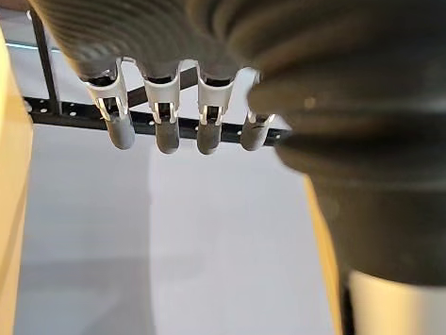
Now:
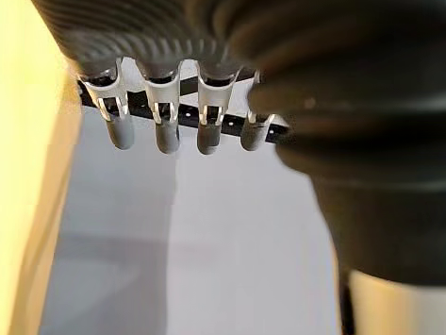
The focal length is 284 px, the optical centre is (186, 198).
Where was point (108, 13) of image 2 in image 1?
on the gripper
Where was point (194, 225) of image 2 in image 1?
[174, 234]
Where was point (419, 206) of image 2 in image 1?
on the gripper
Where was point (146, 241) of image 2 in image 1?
[125, 258]
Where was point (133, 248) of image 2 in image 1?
[112, 268]
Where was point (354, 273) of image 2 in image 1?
on the gripper
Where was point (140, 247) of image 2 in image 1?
[119, 266]
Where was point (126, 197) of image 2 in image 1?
[99, 214]
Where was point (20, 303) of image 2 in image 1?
out of view
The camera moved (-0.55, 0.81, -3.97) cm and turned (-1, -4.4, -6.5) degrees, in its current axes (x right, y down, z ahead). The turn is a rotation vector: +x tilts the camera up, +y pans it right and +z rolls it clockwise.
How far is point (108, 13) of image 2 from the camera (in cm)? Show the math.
In image 1: it moves with the camera, so can't triangulate
Depth ≈ 7.0 cm
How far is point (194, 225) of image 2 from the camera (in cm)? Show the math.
In image 1: (174, 234)
Lens distortion: small
With the camera's turn undone = (174, 234) rotated by (1, 4.4, 6.5) degrees = (192, 229)
Shift in y = 229 - 225 = 4 px, too small to triangulate
Depth ≈ 82.7 cm
